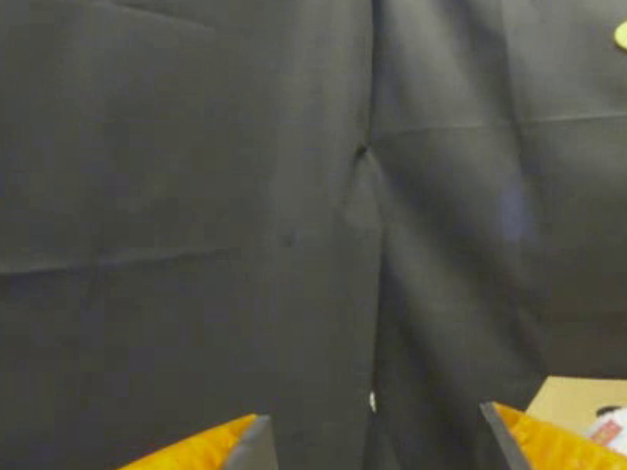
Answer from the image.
camera-to-pixel [501, 256] distance:
37 in
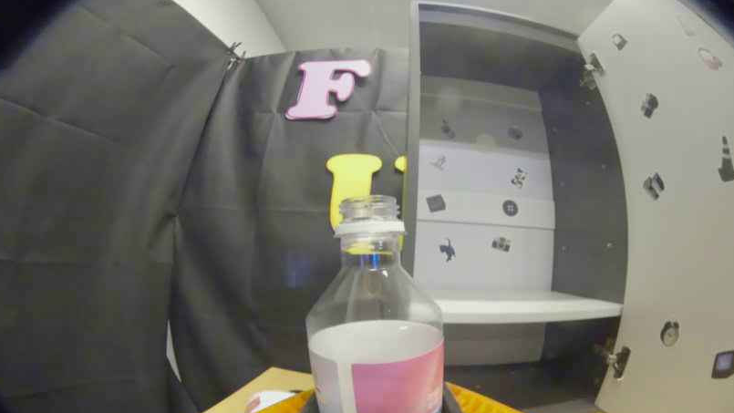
camera-to-pixel [583, 100] distance:
19 in
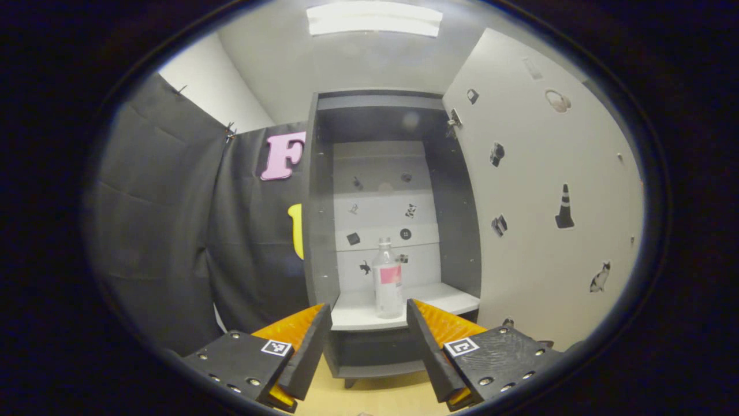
camera-to-pixel [220, 255] distance:
29 in
